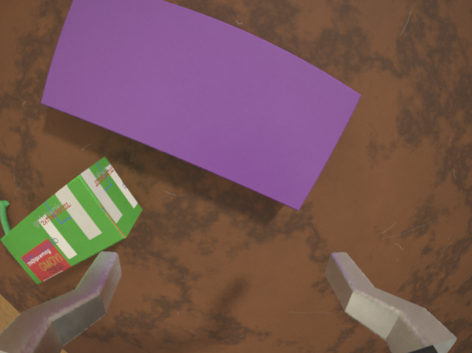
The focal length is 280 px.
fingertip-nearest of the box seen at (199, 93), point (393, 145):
box seen at (199, 93)
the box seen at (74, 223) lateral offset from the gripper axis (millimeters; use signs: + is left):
+80
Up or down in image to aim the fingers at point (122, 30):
up
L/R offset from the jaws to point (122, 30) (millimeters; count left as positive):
+49
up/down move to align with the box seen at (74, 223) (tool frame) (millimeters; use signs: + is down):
-5
